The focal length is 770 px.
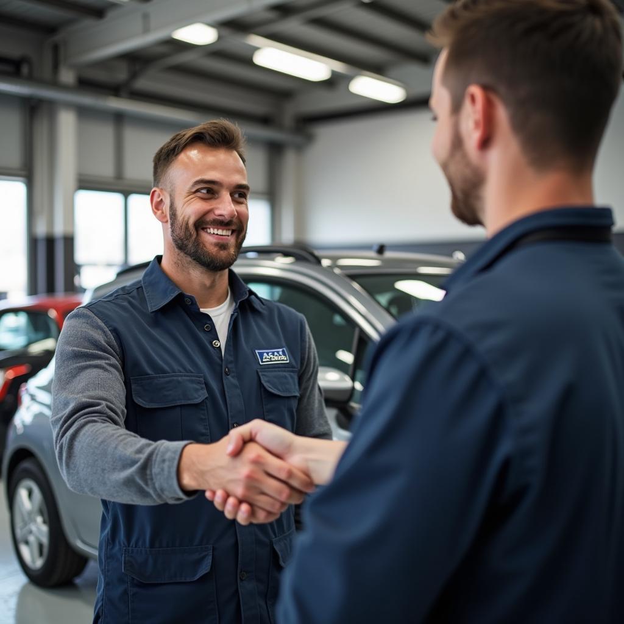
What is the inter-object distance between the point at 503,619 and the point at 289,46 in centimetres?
1160

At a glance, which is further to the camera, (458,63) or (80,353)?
(80,353)

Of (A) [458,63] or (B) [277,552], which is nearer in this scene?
(A) [458,63]

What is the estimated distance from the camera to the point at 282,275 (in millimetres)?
3314

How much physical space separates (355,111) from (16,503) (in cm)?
1204

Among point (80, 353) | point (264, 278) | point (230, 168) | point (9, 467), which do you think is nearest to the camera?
point (80, 353)

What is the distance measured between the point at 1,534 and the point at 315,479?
3.87 metres

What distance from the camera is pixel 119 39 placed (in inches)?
413

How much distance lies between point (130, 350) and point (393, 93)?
39.0 ft

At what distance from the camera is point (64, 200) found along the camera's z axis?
11.5 metres

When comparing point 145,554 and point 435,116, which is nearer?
point 435,116

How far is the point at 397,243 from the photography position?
46.4 feet

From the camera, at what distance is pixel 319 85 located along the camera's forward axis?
48.5 feet

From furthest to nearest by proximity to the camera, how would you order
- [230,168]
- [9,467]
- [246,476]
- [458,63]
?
[9,467] > [230,168] > [246,476] > [458,63]

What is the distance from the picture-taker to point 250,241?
15.5m

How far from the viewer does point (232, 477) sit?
143 cm

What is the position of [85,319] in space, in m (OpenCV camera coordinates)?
(-0.54, 0.02, 1.81)

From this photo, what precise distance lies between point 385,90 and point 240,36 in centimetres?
333

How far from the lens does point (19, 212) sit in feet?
38.1

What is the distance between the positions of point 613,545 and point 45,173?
1182cm

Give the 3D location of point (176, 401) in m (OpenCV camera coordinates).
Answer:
(-0.32, 0.21, 1.81)

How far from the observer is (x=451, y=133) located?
96cm

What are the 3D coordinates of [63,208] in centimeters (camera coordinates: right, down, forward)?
(-372, -155, 1145)
